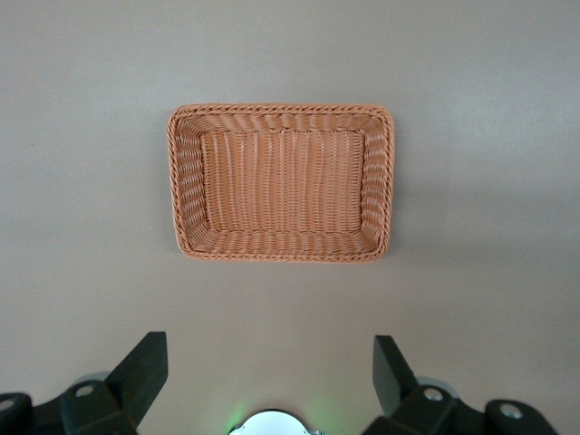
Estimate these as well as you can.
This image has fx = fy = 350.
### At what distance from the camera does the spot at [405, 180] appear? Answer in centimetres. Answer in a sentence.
It's roughly 59.8 cm from the lens.

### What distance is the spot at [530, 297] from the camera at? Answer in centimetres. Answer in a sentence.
It's 63.7 cm away.

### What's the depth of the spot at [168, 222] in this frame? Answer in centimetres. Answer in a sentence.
It's about 62.9 cm away.

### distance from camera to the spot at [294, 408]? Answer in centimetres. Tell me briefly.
About 70.8 cm from the camera.

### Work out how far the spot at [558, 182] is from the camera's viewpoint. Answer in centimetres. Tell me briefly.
About 58.9 cm from the camera.

